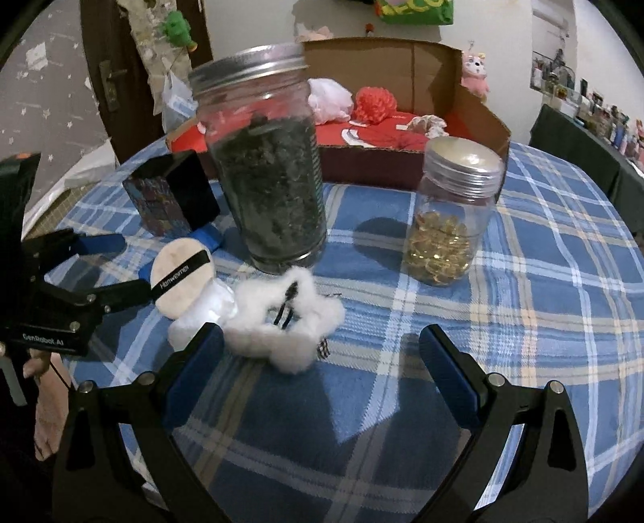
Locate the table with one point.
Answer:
(543, 262)

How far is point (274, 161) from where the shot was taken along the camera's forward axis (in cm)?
10.5

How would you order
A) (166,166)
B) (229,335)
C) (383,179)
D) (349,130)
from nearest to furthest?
1. (229,335)
2. (166,166)
3. (383,179)
4. (349,130)

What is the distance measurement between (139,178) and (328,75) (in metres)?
0.354

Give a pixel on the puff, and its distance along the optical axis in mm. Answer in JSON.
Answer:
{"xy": [183, 278], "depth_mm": 142}

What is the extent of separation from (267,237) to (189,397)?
9.2cm

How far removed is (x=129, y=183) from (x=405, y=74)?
410 mm

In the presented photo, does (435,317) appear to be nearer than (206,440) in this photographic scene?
No

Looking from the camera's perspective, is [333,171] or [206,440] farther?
[333,171]

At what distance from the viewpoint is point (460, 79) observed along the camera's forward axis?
0.263 m

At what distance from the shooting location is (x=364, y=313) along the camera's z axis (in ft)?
0.433

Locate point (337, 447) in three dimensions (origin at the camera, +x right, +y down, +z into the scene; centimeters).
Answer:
(0.8, 8.4, 8.5)

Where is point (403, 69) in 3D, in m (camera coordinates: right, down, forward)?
(0.136, -0.305, 0.302)

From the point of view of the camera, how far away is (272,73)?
0.076m

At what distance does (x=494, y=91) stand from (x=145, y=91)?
164.9 cm

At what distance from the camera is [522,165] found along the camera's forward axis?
0.781 ft

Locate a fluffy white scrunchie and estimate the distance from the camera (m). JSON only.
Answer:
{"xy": [281, 318], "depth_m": 0.134}

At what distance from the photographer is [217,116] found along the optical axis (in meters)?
0.086

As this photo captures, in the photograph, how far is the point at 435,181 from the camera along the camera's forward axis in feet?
0.333

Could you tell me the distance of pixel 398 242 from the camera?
0.165m
